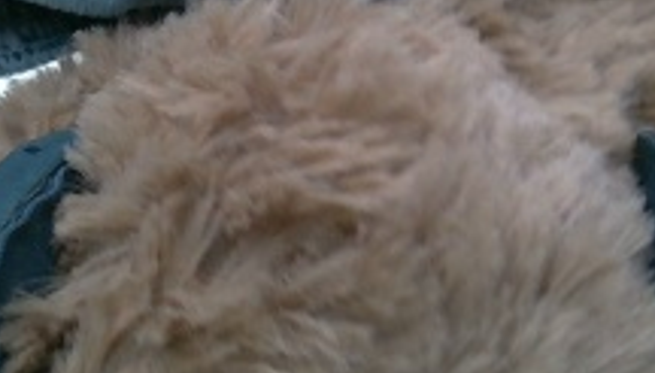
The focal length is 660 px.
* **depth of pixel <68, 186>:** 8.2 cm
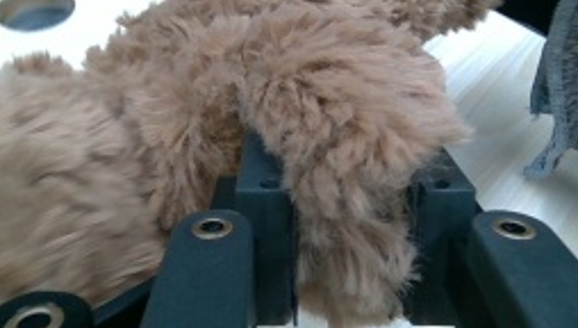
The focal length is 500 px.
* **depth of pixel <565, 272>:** 6.4 cm
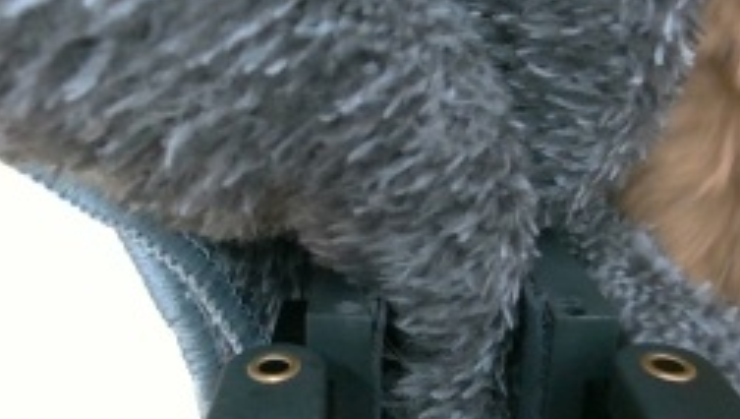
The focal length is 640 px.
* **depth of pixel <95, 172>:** 6.6 cm
